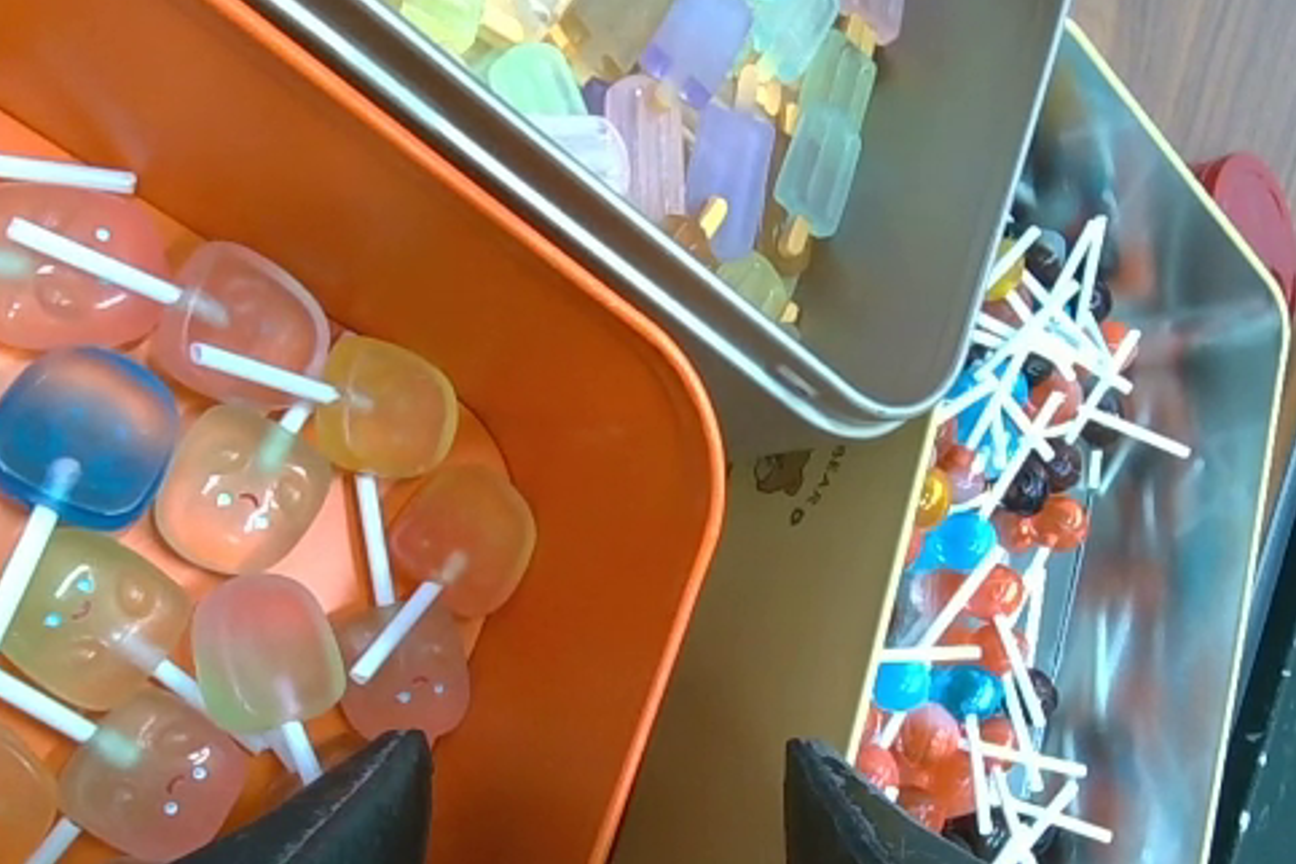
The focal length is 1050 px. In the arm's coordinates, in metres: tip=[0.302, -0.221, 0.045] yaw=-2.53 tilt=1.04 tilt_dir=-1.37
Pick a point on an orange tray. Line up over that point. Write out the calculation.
Orange tray: pixel (100, 49)
Spot straight below the gripper: (506, 745)
Offset right in the picture ≈ -0.067 m
Offset up in the picture ≈ 0.081 m
Picture right, in the arm's axes = (cos(yaw), sin(yaw)) = (cos(-2.53), sin(-2.53)) = (-0.819, -0.574)
Picture up, in the arm's axes = (-sin(yaw), cos(yaw)) = (0.574, -0.819)
Move = offset right × picture right + offset up × picture up = -0.067 × (-0.819, -0.574) + 0.081 × (0.574, -0.819) = (0.101, -0.028) m
Target = tip + move = (0.302, -0.221) + (0.101, -0.028) = (0.403, -0.249) m
Distance to move = √(0.101² + (-0.028)²) = 0.105 m
Lined up to begin with (within 0.02 m)? 0.105 ≥ 0.02, so no
